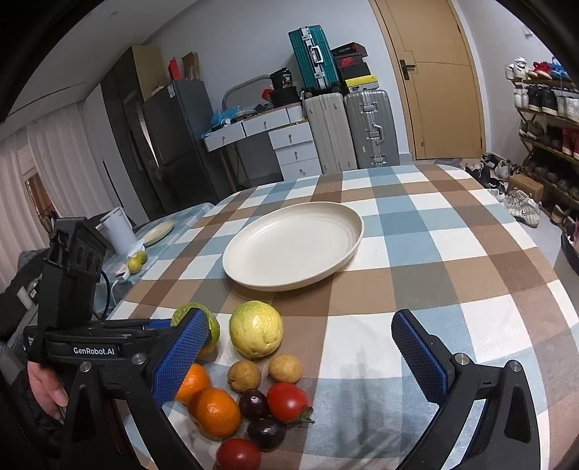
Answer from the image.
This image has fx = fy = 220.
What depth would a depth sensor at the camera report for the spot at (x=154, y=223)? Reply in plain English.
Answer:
The spot at (x=154, y=223) has a depth from the camera of 1.22 m.
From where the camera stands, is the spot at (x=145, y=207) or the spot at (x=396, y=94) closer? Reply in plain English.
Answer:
In the comparison between the spot at (x=145, y=207) and the spot at (x=396, y=94), the closer to the camera is the spot at (x=396, y=94).
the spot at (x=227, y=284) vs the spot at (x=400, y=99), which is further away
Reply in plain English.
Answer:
Of the spot at (x=227, y=284) and the spot at (x=400, y=99), the one sitting further away is the spot at (x=400, y=99).
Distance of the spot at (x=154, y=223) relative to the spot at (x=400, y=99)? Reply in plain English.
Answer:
The estimated distance from the spot at (x=154, y=223) to the spot at (x=400, y=99) is 2.69 m.
